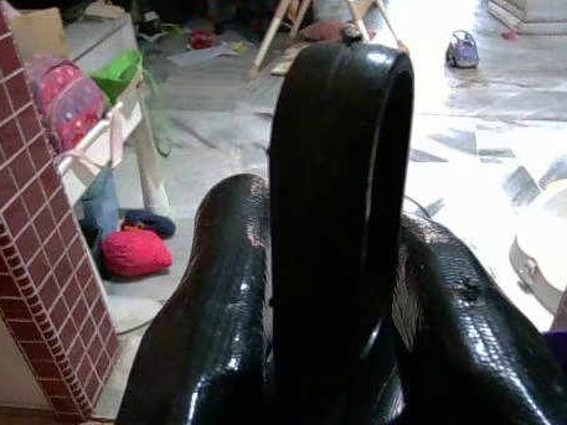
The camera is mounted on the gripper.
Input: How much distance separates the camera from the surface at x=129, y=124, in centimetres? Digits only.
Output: 118.7
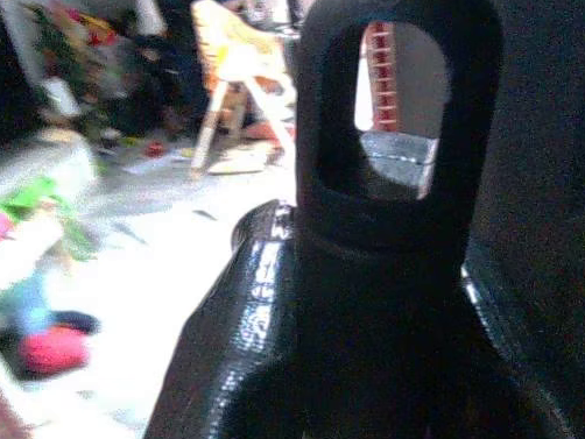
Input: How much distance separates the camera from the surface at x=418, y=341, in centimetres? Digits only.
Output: 6.4
